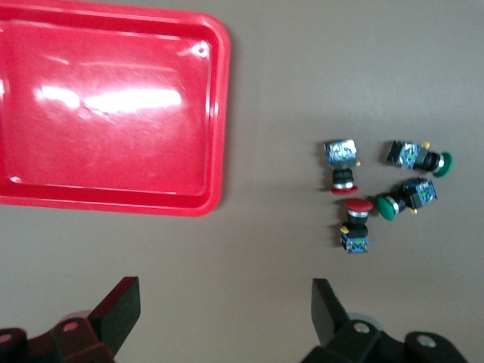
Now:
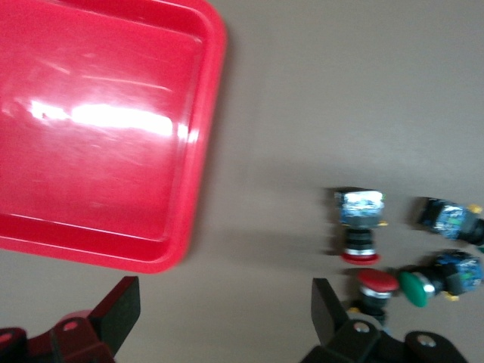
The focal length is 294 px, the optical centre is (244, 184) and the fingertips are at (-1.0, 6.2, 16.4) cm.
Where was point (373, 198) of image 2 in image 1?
[348, 146]
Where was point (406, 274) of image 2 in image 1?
[380, 198]
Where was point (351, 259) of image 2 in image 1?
[339, 192]
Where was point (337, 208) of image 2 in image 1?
[325, 156]
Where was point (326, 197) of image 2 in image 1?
[316, 148]
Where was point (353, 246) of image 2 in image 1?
[339, 183]
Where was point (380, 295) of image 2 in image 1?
[361, 215]
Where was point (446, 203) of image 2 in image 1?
[405, 143]
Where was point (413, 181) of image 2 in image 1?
[381, 129]
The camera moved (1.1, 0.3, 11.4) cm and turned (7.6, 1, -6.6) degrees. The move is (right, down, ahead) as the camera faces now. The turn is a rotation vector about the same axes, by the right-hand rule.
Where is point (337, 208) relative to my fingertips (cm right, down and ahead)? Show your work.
Same point in image 1: (325, 156)
Lens distortion: small
Without the rotation = (325, 156) rotated by (-7.6, -1, 6.6) degrees = (320, 204)
Parallax in x = 320 - 337 = -17 px
Pixels from centre = 320 - 244 = 76 px
Depth = (focal length × move right - pixels from centre × move ahead) / parallax = (294 × 1.1 - 76 × 11.4) / (-17) = (323.4 - 866.4) / (-17) = -543 / (-17) = 31.9 cm
Right of the camera = (x - centre x) × depth / focal length = (337 - 244) × 31.9 / 294 = 10.1 cm
Down from the camera = (y - centre y) × depth / focal length = (208 - 184) × 31.9 / 294 = 2.6 cm
Offset = (right, down, depth) - fingertips = (10.1, 2.6, 31.9) - (-1.0, 6.2, 16.4) = (11.1, -3.6, 15.5) cm
Between the fingers? no
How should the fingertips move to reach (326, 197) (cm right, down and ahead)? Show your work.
Same point in image 1: (316, 148)
Lens distortion: small
Without the rotation = (316, 148) rotated by (-7.6, -1, 6.6) degrees = (312, 195)
Parallax in x = 312 - 326 = -14 px
Pixels from centre = 312 - 244 = 68 px
Depth = (focal length × move right - pixels from centre × move ahead) / parallax = (294 × 1.1 - 68 × 11.4) / (-14) = (323.4 - 775.2) / (-14) = -451.8 / (-14) = 32.3 cm
Right of the camera = (x - centre x) × depth / focal length = (326 - 244) × 32.3 / 294 = 9.0 cm
Down from the camera = (y - centre y) × depth / focal length = (197 - 184) × 32.3 / 294 = 1.4 cm
Offset = (right, down, depth) - fingertips = (9.0, 1.4, 32.3) - (-1.0, 6.2, 16.4) = (10.0, -4.8, 15.9) cm
Between the fingers? no
